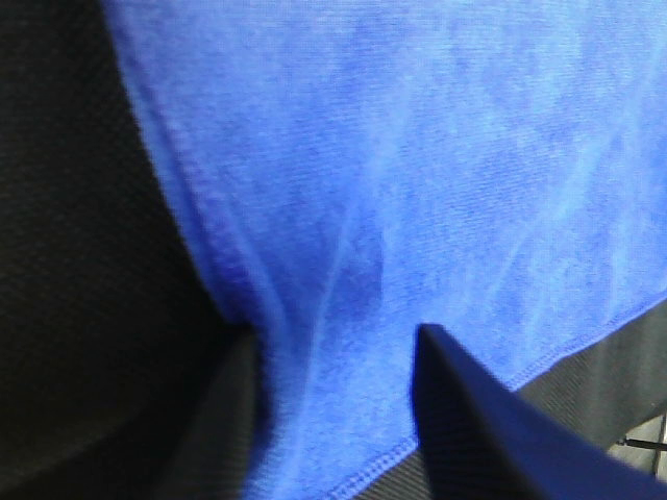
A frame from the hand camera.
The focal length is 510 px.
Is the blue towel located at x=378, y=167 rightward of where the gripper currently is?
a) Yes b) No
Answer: a
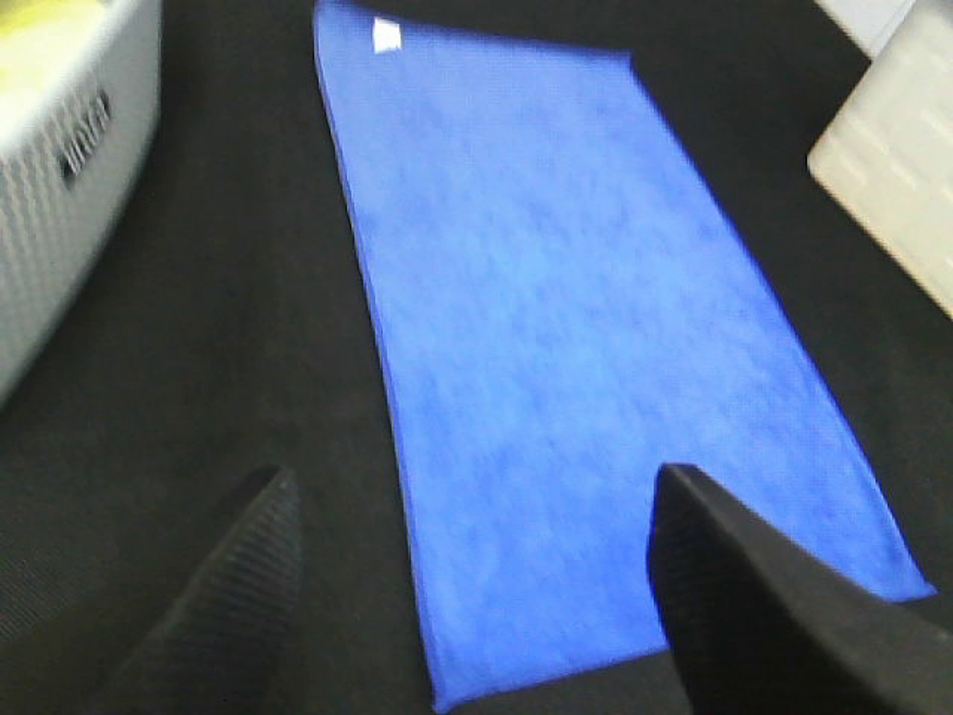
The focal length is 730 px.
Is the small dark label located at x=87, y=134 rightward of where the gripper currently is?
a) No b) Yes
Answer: a
